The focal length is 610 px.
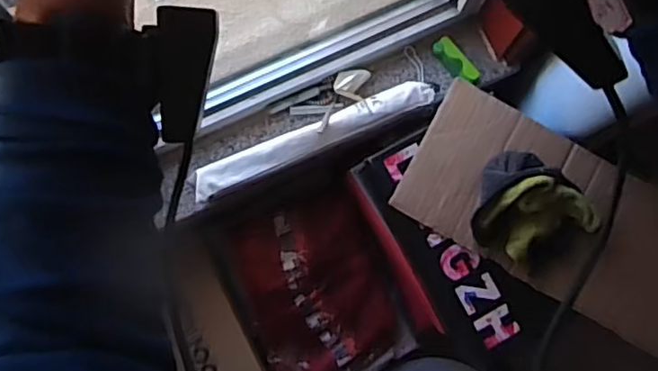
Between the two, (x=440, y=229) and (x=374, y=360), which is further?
(x=374, y=360)

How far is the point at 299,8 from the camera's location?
2.914 ft

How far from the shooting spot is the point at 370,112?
2.734 feet

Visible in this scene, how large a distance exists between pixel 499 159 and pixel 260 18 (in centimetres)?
41.5

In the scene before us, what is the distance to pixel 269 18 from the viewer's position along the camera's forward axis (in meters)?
0.90

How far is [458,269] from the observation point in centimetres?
75.2

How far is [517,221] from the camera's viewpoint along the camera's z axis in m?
0.75

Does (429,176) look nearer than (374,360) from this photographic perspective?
Yes

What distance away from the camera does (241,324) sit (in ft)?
3.16

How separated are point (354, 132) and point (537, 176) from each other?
0.25m

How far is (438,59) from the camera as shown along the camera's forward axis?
34.96 inches

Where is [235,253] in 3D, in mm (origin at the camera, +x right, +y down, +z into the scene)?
(-148, 107, 949)

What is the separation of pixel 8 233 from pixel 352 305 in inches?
29.86

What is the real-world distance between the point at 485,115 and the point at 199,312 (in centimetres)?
52.4

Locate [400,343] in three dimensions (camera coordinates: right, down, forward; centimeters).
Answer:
(12.0, 26.6, 102.7)

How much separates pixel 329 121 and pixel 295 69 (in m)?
0.08

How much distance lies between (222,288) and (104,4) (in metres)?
0.71

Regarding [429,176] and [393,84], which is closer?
[429,176]

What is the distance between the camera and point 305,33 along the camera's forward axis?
34.51 inches

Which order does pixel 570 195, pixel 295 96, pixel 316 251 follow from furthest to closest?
pixel 316 251 → pixel 295 96 → pixel 570 195

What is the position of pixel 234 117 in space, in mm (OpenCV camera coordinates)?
(-131, -94, 837)

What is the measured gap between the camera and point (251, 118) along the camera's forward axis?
85.5 cm

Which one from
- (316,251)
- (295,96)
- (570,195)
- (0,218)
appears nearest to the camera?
(0,218)
